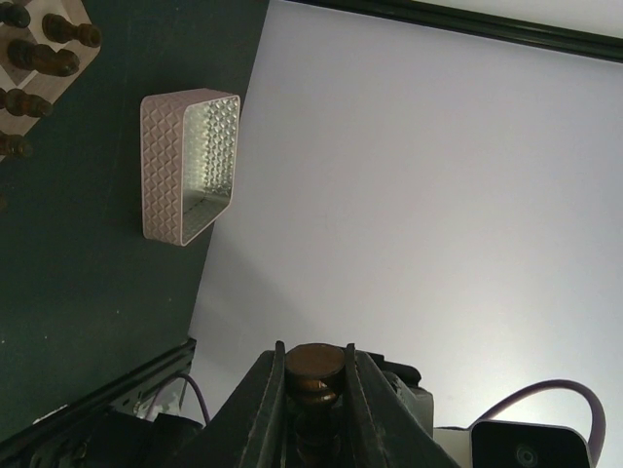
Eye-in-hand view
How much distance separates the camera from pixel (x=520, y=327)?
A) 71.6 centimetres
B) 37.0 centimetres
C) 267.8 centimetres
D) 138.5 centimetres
A)
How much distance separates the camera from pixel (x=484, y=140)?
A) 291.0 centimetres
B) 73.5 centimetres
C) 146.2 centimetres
B)
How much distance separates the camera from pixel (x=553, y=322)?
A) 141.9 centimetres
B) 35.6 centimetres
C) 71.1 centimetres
C)
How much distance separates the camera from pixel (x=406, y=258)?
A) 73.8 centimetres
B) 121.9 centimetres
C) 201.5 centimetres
A)
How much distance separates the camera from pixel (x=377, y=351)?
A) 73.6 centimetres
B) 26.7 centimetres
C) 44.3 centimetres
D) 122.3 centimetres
A)
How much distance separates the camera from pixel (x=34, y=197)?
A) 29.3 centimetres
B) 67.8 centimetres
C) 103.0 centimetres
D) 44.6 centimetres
A)
